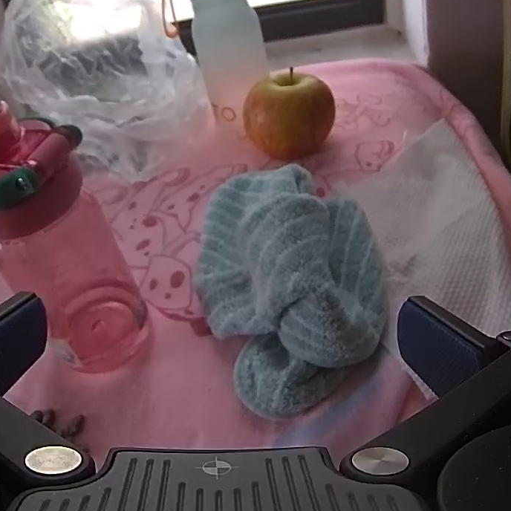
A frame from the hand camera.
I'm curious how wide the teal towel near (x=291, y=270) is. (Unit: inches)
Probably around 4.6 in.
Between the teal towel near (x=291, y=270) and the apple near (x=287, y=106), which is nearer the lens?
I'd say the teal towel.
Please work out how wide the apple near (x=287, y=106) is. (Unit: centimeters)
Probably around 7.6 cm.
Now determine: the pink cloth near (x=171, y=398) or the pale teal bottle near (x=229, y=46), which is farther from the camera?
The pale teal bottle is deeper.
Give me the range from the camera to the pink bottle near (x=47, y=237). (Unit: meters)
0.278 m or so.
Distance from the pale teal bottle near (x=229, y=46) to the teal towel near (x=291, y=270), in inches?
Best guess: 11.0 in.
